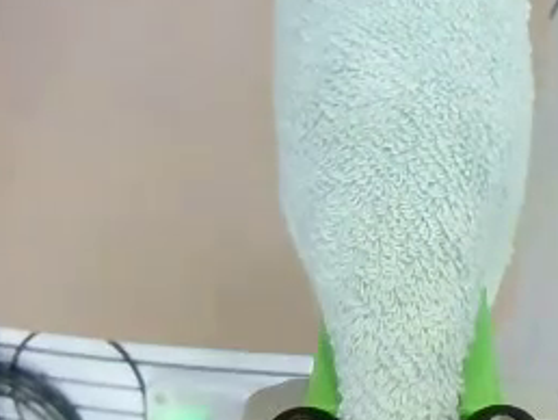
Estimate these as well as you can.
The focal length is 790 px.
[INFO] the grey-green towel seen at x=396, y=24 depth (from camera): 12.5 cm.
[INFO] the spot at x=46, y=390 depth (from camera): 77.4 cm.
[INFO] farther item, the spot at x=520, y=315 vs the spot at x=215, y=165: The spot at x=520, y=315.
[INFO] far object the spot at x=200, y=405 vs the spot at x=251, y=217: The spot at x=200, y=405.
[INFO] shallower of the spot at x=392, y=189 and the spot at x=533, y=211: The spot at x=392, y=189.
